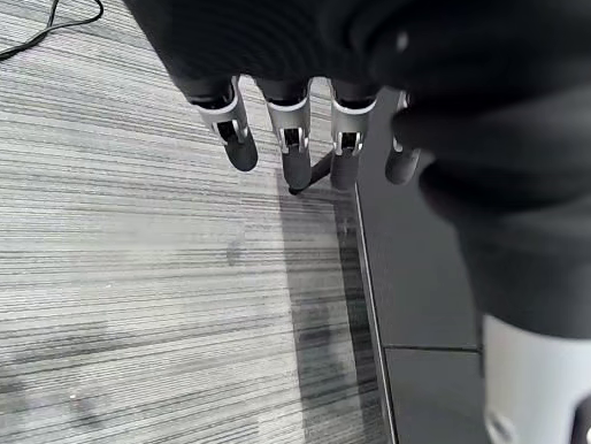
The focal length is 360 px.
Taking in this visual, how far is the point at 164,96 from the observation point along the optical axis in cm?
66.9

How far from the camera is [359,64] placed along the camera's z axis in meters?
0.07

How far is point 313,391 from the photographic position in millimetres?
671

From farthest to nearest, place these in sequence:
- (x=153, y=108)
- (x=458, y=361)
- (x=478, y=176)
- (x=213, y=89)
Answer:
(x=153, y=108)
(x=458, y=361)
(x=213, y=89)
(x=478, y=176)

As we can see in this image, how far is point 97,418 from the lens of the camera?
0.51m

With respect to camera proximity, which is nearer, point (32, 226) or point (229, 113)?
point (229, 113)

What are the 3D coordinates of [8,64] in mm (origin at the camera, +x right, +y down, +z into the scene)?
(-418, -229, 568)

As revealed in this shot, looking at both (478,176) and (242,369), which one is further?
(242,369)

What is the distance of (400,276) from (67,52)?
622 millimetres

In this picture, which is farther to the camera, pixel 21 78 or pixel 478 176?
pixel 21 78

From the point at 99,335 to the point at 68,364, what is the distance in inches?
1.93

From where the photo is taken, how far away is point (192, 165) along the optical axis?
0.66 meters

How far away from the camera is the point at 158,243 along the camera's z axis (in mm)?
601

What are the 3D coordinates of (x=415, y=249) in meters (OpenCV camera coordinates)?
(0.152, 0.035, 0.439)

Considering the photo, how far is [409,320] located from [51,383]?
1.585ft

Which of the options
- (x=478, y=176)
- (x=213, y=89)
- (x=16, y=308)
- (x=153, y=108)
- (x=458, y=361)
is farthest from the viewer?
(x=153, y=108)

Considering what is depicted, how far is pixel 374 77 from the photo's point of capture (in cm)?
6.9

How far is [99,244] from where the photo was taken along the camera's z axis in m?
0.56

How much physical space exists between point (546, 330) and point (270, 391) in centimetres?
63.8

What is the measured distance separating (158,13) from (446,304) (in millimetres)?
406

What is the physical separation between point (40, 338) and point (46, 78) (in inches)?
15.14

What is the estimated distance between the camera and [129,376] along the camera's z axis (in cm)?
54.1

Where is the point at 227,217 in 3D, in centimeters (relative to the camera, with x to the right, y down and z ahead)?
(-12.5, -0.6, 66.7)
